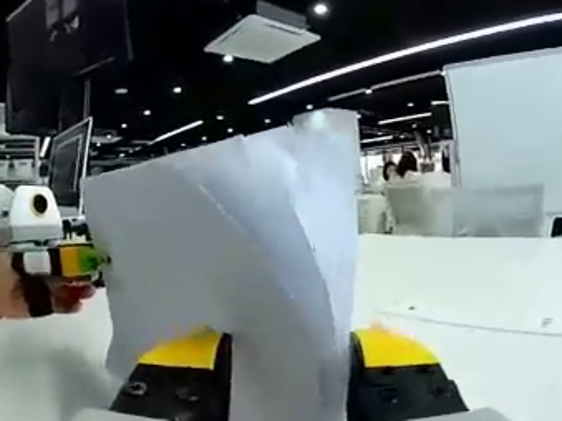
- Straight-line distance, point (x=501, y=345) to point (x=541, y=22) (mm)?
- about 4256 mm
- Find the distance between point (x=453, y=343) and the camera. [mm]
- about 344 mm
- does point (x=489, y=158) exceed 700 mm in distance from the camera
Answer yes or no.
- yes
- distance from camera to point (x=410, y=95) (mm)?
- about 5380 mm
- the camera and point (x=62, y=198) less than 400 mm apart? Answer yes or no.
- no
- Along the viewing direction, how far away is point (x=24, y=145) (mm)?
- about 3907 mm
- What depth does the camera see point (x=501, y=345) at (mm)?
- about 312 mm
